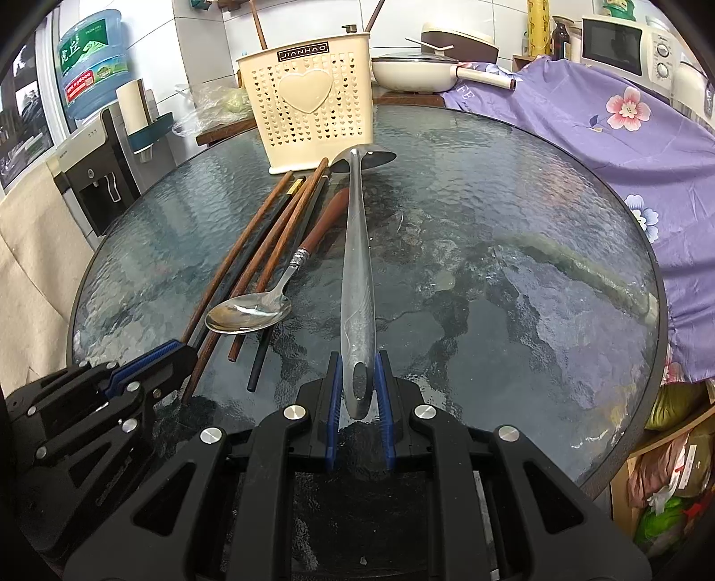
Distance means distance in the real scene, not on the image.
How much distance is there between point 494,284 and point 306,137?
25.3 cm

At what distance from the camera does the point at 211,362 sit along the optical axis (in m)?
0.144

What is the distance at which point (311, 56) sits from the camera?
0.201 m

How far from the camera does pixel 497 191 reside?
9.60 inches

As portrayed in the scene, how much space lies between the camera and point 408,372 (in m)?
0.131

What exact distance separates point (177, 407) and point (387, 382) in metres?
0.124

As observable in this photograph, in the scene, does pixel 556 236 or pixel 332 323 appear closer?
pixel 332 323

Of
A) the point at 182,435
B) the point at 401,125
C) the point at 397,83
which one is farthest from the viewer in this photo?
the point at 397,83

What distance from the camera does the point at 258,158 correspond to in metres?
0.375

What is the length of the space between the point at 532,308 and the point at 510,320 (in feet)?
0.066

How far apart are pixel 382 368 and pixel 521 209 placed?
212 millimetres

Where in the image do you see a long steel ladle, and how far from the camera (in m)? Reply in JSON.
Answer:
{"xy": [358, 250], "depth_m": 0.161}

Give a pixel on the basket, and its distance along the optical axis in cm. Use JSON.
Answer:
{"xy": [309, 107], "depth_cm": 24.8}

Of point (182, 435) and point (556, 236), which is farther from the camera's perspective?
point (556, 236)

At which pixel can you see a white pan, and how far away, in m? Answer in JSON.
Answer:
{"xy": [420, 74], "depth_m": 0.602}

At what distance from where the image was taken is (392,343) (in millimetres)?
144

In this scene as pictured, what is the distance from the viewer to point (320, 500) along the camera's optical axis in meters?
0.092

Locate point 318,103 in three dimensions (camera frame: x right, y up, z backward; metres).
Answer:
(-0.040, 0.197, -0.244)

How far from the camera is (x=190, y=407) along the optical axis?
0.124m

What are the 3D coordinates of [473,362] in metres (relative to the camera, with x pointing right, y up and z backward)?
(0.061, -0.038, -0.130)
